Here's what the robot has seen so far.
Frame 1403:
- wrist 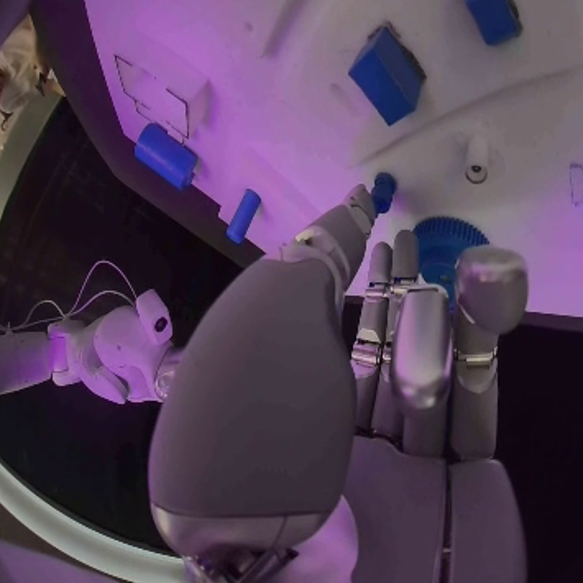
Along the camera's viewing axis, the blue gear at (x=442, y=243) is 114 mm out.
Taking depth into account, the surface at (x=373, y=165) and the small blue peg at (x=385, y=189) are 14 mm apart.
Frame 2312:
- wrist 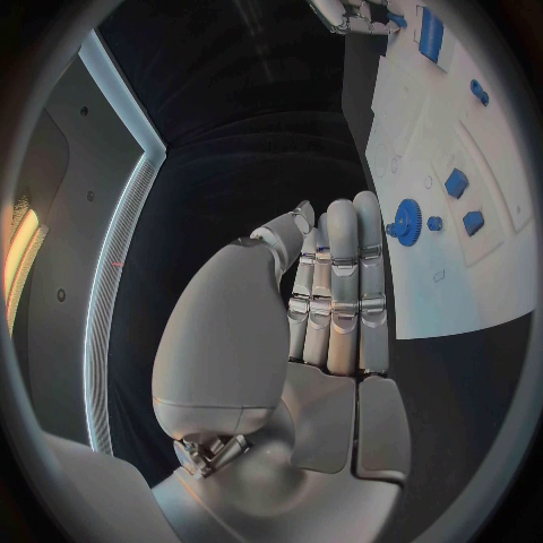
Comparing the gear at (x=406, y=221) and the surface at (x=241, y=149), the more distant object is the surface at (x=241, y=149).
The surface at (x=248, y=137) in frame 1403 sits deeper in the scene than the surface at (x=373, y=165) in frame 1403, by 35 mm.
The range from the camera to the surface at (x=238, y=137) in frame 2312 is 969 mm.
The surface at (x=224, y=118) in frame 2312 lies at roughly 1081 mm from the camera.
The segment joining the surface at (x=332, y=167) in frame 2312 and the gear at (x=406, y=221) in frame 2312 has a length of 663 mm.
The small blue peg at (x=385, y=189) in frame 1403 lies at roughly 108 mm from the camera.
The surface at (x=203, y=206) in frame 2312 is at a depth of 823 mm.
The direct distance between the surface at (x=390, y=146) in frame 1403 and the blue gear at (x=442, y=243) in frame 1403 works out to 59 mm.
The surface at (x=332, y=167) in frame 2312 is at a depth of 706 mm.
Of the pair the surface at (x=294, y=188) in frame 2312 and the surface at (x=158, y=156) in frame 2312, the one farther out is the surface at (x=158, y=156) in frame 2312.
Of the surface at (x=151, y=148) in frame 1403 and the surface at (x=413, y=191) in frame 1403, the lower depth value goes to the surface at (x=413, y=191) in frame 1403.
